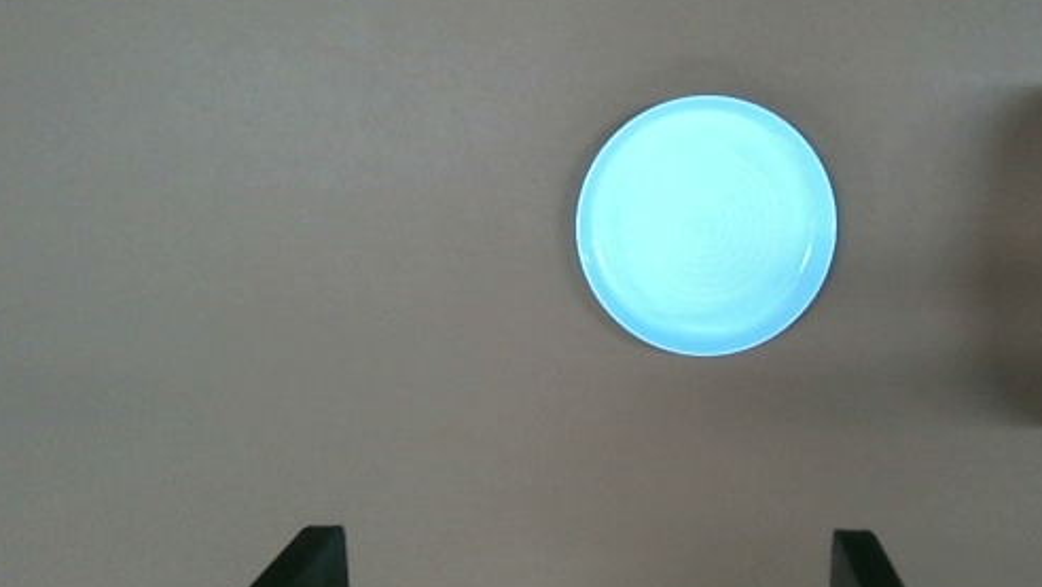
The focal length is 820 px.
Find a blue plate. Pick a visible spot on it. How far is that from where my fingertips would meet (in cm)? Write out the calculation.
Where the fingertips would meet: pixel (588, 576), depth ≈ 16.4 cm
Blue plate: pixel (706, 208), depth ≈ 59.8 cm
Ahead = object depth - fingertip depth = 59.8 - 16.4 = 43.4 cm
Right of the fingertips ≈ 5.9 cm
Down from the fingertips ≈ -10.4 cm
Distance = √(ahead² + right² + down²) = √(43.4² + 5.9² + (-10.4)²) = 45.0 cm
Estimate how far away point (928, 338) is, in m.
0.617
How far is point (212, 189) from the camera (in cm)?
59.1
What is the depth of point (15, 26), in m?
0.575
